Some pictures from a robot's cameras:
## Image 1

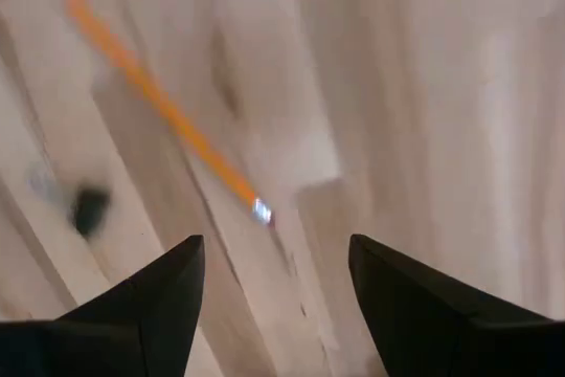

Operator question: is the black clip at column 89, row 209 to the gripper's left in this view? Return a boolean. true
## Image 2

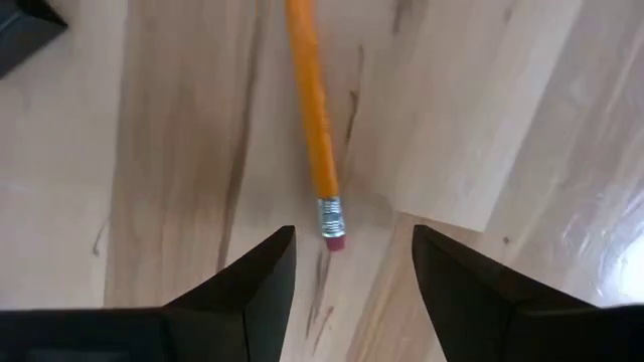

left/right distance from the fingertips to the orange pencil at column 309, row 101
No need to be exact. 16 mm to the left
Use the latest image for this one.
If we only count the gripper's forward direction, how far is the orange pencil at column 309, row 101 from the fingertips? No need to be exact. 7 mm
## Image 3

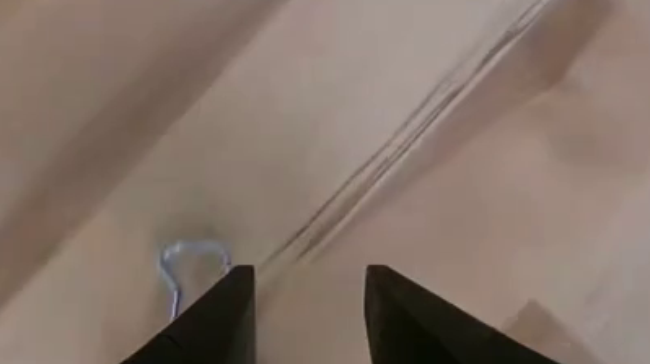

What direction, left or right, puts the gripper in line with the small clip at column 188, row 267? left
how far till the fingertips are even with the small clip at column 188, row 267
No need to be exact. 7 mm
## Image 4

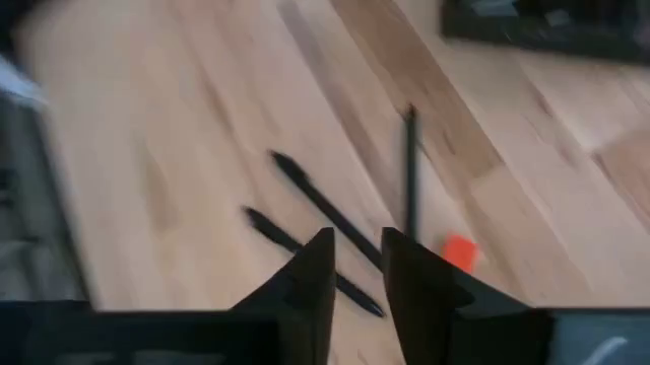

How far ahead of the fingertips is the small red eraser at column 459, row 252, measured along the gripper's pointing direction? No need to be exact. 99 mm
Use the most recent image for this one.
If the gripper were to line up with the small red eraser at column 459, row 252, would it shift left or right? right
